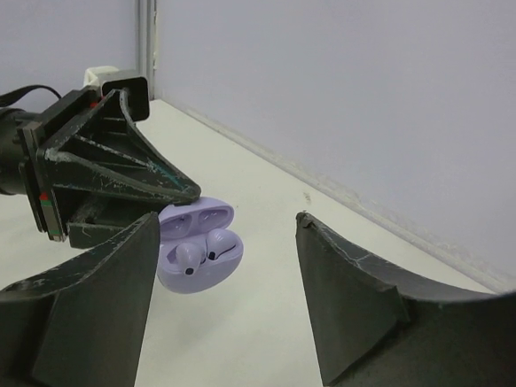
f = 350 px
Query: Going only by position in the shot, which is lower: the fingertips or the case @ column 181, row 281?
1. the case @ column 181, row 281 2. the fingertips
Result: 1. the case @ column 181, row 281
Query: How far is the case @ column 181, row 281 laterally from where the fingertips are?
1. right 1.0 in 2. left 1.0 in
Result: 2. left 1.0 in
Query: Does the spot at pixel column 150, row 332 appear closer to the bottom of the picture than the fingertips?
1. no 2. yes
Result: 2. yes
